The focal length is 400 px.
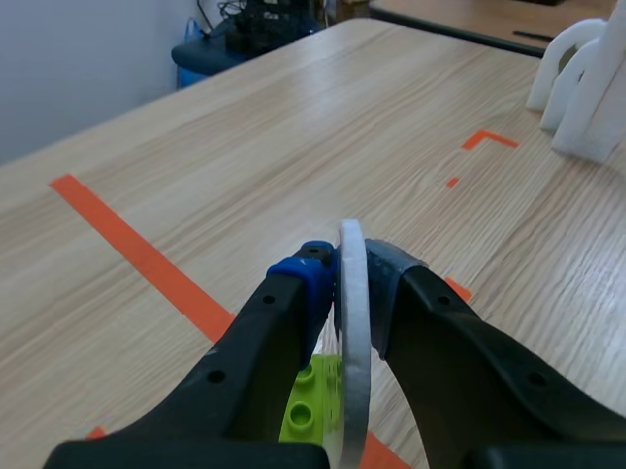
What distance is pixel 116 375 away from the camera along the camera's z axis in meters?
0.210

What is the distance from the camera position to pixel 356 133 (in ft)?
1.223

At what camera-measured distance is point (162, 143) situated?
0.366m

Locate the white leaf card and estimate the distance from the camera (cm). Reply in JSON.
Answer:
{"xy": [355, 345], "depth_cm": 9.5}

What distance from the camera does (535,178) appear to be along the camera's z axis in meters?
0.321

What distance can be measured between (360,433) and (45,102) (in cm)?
135.3

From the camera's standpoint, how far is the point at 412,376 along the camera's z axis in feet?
0.340

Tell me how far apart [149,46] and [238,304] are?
145.6cm

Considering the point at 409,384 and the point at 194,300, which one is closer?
the point at 409,384

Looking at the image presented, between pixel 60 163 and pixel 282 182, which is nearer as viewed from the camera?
pixel 282 182

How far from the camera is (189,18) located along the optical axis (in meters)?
1.525

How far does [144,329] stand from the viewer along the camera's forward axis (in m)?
0.229

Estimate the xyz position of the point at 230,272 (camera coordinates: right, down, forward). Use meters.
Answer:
(-0.054, 0.025, 0.258)

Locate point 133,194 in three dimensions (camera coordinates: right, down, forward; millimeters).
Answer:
(-143, -32, 315)

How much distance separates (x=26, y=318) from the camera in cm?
23.6

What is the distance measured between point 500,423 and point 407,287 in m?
0.041

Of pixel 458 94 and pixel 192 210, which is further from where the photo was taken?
pixel 458 94

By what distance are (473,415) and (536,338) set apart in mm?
172
